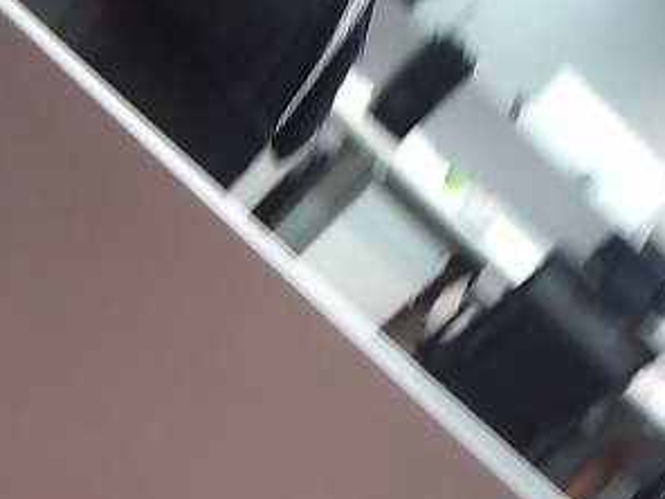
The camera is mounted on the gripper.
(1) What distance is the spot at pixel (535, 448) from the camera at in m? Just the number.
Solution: 3.53
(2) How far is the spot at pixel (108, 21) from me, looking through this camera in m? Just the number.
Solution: 1.38
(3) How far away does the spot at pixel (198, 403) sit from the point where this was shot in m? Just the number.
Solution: 0.54
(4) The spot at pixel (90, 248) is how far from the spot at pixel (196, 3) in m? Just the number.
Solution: 0.89
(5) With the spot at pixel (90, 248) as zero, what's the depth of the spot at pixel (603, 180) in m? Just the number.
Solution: 3.69
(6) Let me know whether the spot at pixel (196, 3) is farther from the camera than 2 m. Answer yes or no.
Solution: No
